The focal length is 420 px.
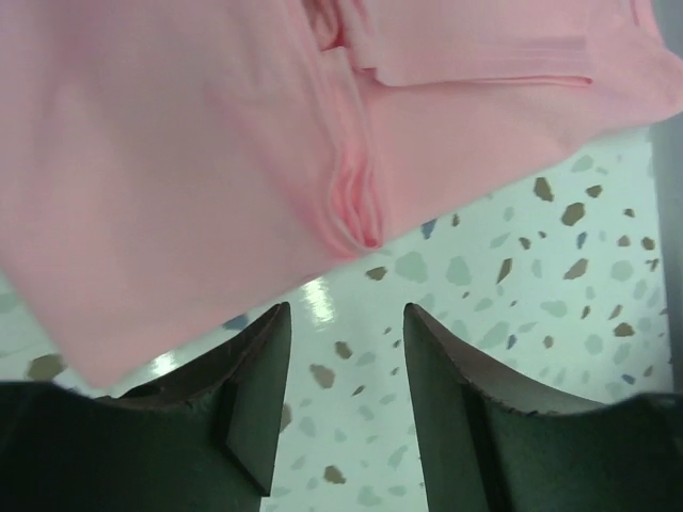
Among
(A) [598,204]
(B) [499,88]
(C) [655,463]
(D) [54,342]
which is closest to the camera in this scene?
(C) [655,463]

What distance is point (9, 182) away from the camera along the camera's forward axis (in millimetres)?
193

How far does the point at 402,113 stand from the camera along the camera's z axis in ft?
0.760

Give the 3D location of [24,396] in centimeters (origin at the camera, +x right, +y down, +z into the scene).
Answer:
(-2.6, 1.1, 3.4)

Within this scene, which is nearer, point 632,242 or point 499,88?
point 499,88

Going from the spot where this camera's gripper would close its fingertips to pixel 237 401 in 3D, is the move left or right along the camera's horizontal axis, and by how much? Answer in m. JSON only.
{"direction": "left", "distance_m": 0.020}

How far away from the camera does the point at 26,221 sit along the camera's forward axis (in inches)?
7.80

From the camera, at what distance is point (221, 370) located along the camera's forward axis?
8.6 cm

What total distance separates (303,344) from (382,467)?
11.4cm

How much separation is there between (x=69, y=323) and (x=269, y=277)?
0.105 metres

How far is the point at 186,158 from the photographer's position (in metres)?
0.209

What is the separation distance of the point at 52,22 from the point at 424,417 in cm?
22.1

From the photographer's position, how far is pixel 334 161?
22.8 cm

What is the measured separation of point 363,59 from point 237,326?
16.1 centimetres

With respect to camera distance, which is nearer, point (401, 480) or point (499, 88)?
point (499, 88)

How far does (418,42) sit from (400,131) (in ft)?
0.156

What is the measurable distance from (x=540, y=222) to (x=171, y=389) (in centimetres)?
26.0

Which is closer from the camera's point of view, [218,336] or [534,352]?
[218,336]

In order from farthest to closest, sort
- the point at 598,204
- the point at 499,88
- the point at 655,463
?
1. the point at 598,204
2. the point at 499,88
3. the point at 655,463

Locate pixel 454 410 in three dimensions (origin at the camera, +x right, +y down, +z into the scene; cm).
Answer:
(2.0, 2.8, 7.9)

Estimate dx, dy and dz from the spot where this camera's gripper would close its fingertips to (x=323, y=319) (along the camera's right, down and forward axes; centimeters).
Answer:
(-1.4, 1.6, 10.2)

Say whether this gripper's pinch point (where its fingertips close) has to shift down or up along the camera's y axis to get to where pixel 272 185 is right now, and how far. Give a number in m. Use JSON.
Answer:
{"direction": "up", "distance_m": 0.059}

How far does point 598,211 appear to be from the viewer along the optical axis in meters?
0.285

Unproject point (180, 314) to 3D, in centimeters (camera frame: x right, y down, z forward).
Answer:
(-9.2, 2.8, 22.8)

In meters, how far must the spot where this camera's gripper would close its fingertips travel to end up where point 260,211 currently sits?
0.099

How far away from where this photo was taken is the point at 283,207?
0.746 ft

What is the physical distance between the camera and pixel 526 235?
0.900 feet
